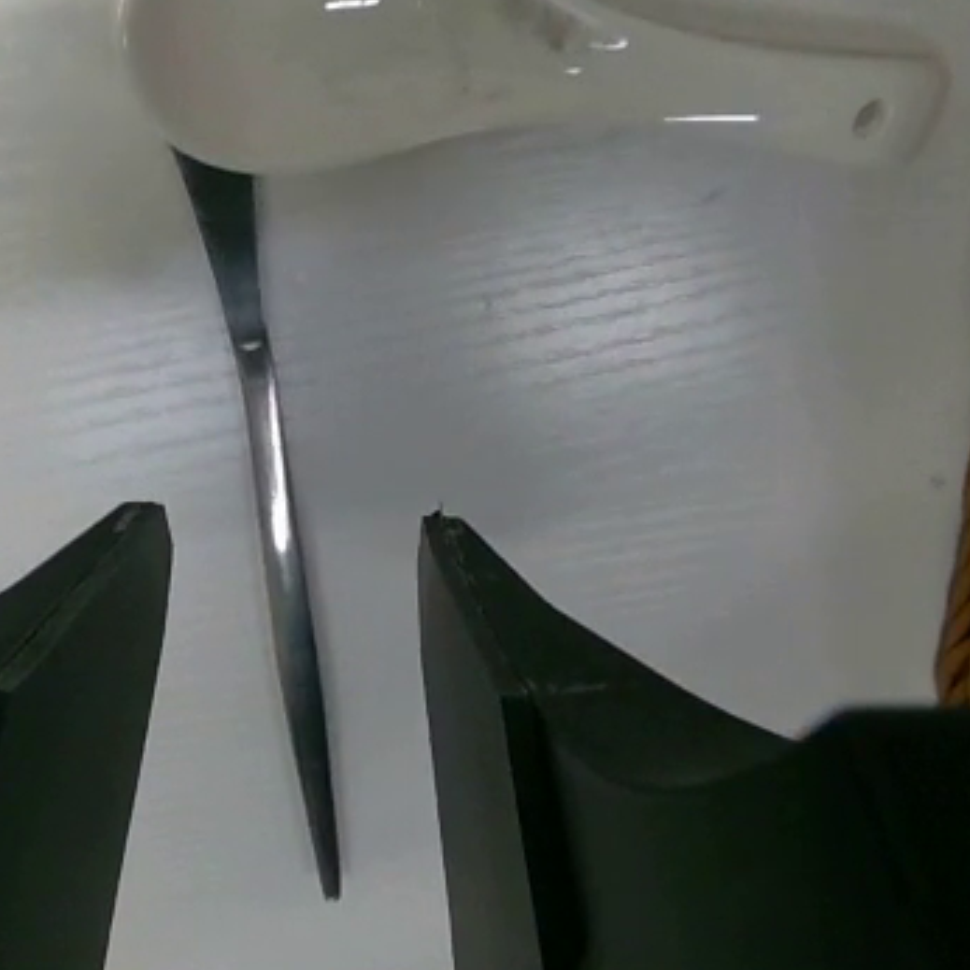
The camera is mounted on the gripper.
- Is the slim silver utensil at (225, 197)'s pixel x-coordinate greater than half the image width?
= no
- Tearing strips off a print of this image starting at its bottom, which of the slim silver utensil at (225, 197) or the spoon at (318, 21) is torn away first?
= the slim silver utensil
